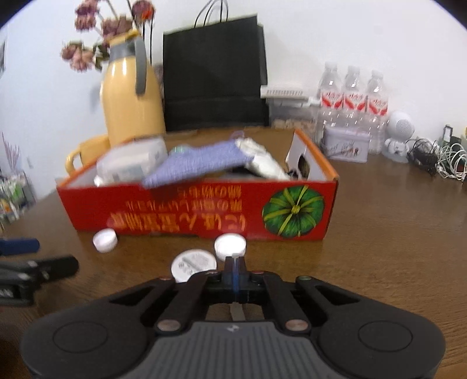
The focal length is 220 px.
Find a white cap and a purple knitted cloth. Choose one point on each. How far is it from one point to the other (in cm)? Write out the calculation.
White cap: pixel (231, 244), depth ≈ 20.6 cm
Purple knitted cloth: pixel (192, 163), depth ≈ 19.3 cm
Gap in the image plane ≈ 8.3 cm
Depth gap = 20.6 − 19.3 = 1.3 cm
Distance = √(gap in the image plane² + depth gap²) = √(8.3² + 1.3²) = 8.4 cm
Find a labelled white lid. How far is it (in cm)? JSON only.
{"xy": [104, 240], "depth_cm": 21.6}
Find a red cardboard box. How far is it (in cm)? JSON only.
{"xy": [210, 207], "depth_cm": 20.2}
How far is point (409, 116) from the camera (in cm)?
42.2
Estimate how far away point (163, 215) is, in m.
0.212
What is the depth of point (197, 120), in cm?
50.0
